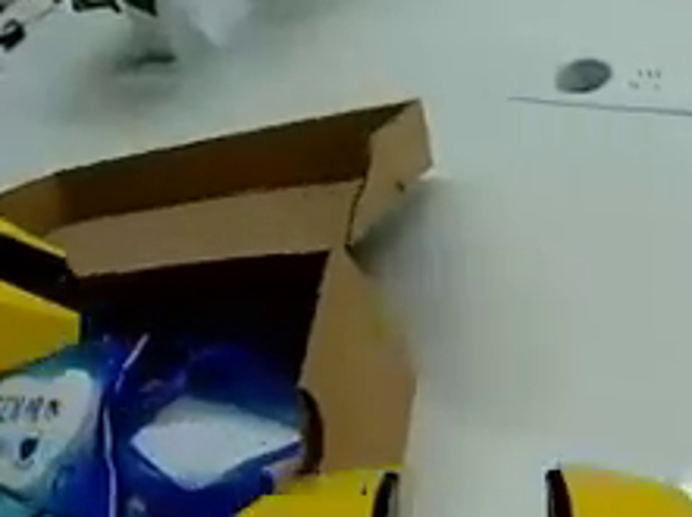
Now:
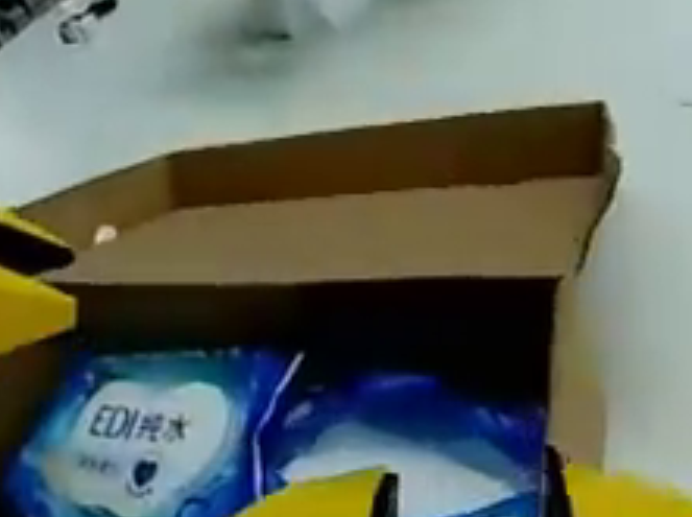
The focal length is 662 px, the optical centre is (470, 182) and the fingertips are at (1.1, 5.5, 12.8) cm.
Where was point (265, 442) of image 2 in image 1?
[115, 413]
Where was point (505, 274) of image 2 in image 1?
[293, 251]
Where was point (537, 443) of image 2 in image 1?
[297, 390]
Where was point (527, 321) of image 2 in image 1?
[314, 291]
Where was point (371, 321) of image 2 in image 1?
[197, 301]
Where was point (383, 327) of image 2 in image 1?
[206, 305]
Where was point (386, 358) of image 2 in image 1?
[209, 332]
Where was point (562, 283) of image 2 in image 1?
[331, 256]
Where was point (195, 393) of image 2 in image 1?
[68, 377]
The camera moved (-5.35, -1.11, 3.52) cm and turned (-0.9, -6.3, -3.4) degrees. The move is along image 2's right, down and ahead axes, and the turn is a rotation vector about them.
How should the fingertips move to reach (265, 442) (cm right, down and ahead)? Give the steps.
In image 1: (115, 413)
Lens distortion: too large to triangulate
Depth by eye: about 23.0 cm
Right of the camera: about -7.8 cm
Down from the camera: about 9.9 cm
Offset = (right, down, depth) - fingertips = (-7.8, 9.9, 23.0) - (1.1, 5.5, 12.8) = (-8.9, 4.4, 10.2) cm
Is that point where the fingertips would close? no
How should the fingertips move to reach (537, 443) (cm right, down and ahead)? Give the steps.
In image 1: (297, 390)
Lens distortion: too large to triangulate
Depth by eye: about 19.5 cm
Right of the camera: about 2.1 cm
Down from the camera: about 8.2 cm
Offset = (right, down, depth) - fingertips = (2.1, 8.2, 19.5) - (1.1, 5.5, 12.8) = (1.0, 2.7, 6.7) cm
Is that point where the fingertips would close? no
